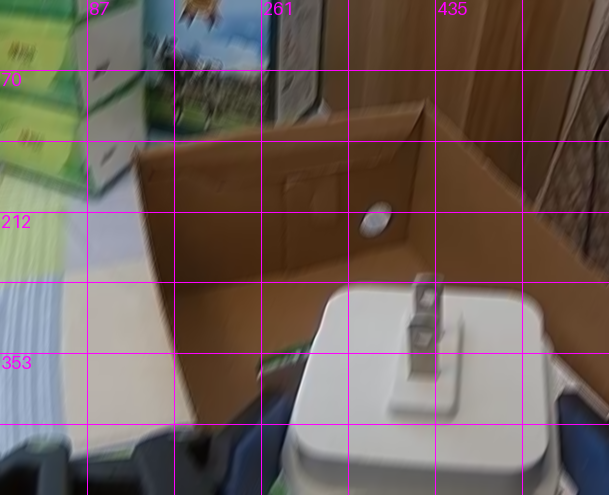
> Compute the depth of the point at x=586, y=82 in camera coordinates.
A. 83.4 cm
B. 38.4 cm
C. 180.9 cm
A
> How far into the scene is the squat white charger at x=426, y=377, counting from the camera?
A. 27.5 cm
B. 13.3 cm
B
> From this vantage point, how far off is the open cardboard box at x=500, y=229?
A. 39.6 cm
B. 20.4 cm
A
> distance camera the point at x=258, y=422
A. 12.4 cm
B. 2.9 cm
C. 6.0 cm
A
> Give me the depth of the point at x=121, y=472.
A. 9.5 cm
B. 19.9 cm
A
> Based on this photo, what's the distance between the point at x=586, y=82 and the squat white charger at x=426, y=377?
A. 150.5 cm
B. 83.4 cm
B
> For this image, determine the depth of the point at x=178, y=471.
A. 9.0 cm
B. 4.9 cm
A
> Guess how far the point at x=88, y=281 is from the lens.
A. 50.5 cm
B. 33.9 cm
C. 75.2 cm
A
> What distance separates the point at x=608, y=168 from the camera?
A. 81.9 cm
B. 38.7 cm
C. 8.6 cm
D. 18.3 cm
A
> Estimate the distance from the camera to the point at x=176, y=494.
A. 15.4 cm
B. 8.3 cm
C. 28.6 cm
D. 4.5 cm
B
